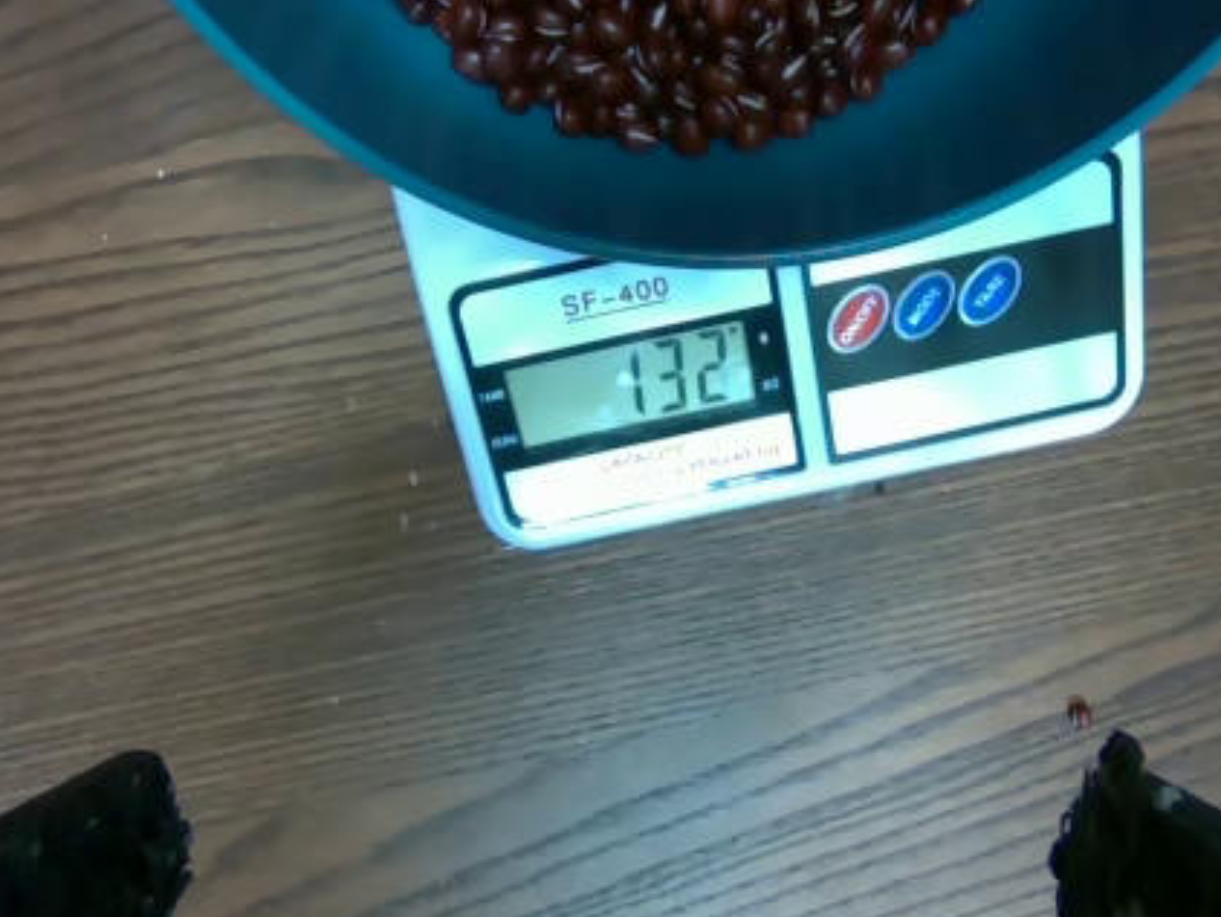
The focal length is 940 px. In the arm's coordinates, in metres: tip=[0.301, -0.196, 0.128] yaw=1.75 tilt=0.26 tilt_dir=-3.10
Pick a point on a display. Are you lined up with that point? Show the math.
Display: pixel (675, 374)
Spot straight below the gripper: (620, 518)
Gap right in the picture ≈ 0.012 m
Gap up in the picture ≈ 0.033 m
Picture right, in the arm's axes = (cos(yaw), sin(yaw)) = (cos(1.75), sin(1.75)) = (-0.178, 0.984)
Picture up, in the arm's axes = (-sin(yaw), cos(yaw)) = (-0.984, -0.178)
Move = gap right · picture right + gap up · picture up = 0.012 · (-0.178, 0.984) + 0.033 · (-0.984, -0.178) = (-0.035, 0.006) m
Goal = tip + move = (0.301, -0.196) + (-0.035, 0.006) = (0.266, -0.190) m
Distance to move = √((-0.035)² + 0.006²) = 0.036 m
Lined up (within 0.02 m)? 0.036 ≥ 0.02, so no
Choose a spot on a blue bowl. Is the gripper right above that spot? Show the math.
Blue bowl: pixel (1098, 30)
Spot straight below the gripper: (620, 518)
Gap right in the picture ≈ 0.070 m
Gap up in the picture ≈ 0.090 m
Picture right, in the arm's axes = (cos(yaw), sin(yaw)) = (cos(1.75), sin(1.75)) = (-0.178, 0.984)
Picture up, in the arm's axes = (-sin(yaw), cos(yaw)) = (-0.984, -0.178)
Move = gap right · picture right + gap up · picture up = 0.070 · (-0.178, 0.984) + 0.090 · (-0.984, -0.178) = (-0.101, 0.053) m
Goal = tip + move = (0.301, -0.196) + (-0.101, 0.053) = (0.200, -0.143) m
Distance to move = √((-0.101)² + 0.053²) = 0.114 m
Lined up (within 0.02 m)? 0.114 ≥ 0.02, so no
